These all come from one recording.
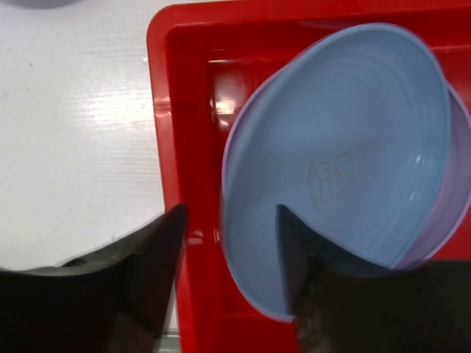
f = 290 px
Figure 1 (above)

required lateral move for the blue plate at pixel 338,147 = right
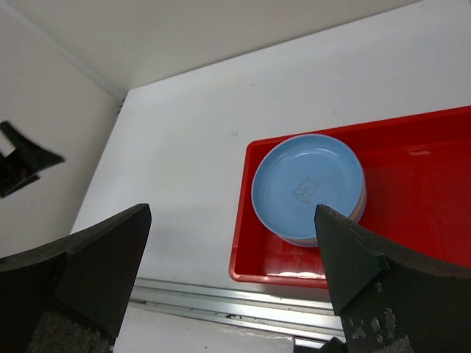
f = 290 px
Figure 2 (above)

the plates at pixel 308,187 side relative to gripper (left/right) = right
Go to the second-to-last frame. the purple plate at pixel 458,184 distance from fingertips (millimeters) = 211
